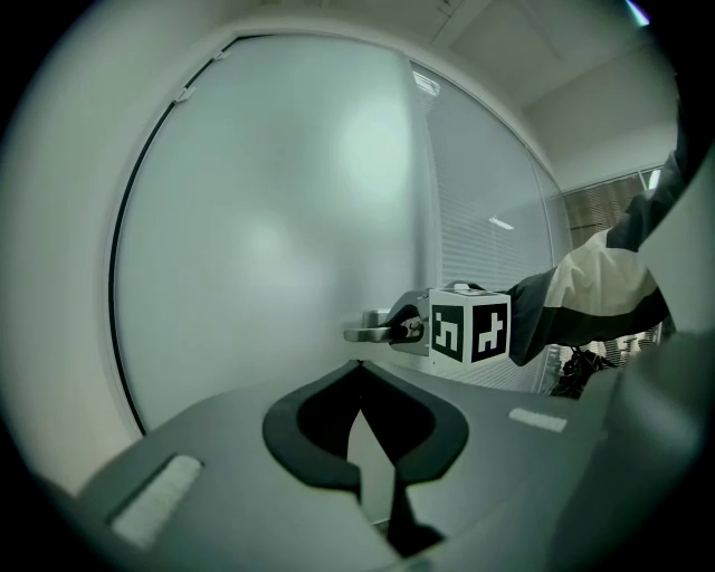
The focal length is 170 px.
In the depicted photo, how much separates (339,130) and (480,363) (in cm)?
59.0

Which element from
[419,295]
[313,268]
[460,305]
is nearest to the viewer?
[460,305]

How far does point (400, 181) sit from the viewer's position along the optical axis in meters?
0.419

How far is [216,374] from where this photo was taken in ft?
0.953

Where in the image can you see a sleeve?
(592, 295)

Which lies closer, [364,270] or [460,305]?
[460,305]

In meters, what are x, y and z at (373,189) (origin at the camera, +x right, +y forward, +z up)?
(0.040, 0.398, 0.242)

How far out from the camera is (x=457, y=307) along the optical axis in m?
0.146

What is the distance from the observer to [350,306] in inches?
15.08

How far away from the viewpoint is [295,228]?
350 millimetres

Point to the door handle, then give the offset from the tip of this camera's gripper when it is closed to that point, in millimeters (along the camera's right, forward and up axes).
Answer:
(373, 333), offset (19, 175, -33)

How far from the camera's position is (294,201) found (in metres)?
0.347

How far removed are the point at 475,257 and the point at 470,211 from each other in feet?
0.514

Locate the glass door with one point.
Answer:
[269, 223]

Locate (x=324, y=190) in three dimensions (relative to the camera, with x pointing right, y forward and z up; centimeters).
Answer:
(-8.0, 36.6, 22.1)

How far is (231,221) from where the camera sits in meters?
0.311

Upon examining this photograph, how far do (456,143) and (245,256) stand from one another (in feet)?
2.601

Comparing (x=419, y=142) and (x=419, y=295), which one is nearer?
(x=419, y=295)

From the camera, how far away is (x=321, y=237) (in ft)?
1.199

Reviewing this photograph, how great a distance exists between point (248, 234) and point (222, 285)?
0.125 metres
